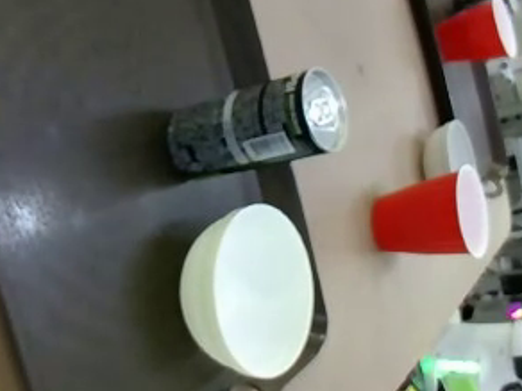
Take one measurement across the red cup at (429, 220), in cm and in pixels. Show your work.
Physical size ≈ 7.6 cm
Opposite edges: (427, 252), (432, 179)
Apparent size = √((432 − 427)² + (252 − 179)²) = 73 px
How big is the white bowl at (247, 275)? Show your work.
Physical size ≈ 10.3 cm
Opposite edges: (246, 207), (246, 374)
Apparent size = 374 − 207 = 167 px
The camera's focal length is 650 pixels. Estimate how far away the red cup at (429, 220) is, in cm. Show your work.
Depth = focal length × physical size / apparent size = 650 × 7.6 / 73 = 67.7 cm
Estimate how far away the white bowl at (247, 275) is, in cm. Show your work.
Depth = focal length × physical size / apparent size = 650 × 10.3 / 167 = 40.1 cm
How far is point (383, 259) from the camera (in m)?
0.698
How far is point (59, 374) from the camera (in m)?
0.335
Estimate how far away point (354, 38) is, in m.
0.737
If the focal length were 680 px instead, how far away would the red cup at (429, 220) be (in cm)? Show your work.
Depth = focal length × physical size / apparent size = 680 × 7.6 / 73 = 70.8 cm
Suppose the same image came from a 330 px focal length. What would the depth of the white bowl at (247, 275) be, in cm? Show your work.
Depth = focal length × physical size / apparent size = 330 × 10.3 / 167 = 20.4 cm
